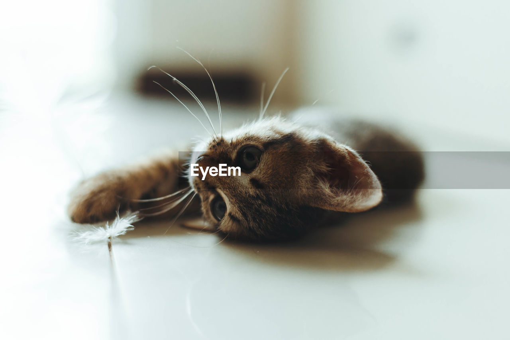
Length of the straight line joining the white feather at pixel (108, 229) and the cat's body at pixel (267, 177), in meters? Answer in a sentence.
Taking depth into account, the white feather at pixel (108, 229) and the cat's body at pixel (267, 177) are 0.094 m apart.
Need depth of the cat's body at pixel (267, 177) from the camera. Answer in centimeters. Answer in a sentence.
From the lens, the cat's body at pixel (267, 177) is about 19.3 cm away.
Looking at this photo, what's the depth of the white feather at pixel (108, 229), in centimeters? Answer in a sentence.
The white feather at pixel (108, 229) has a depth from the camera of 20.3 cm.
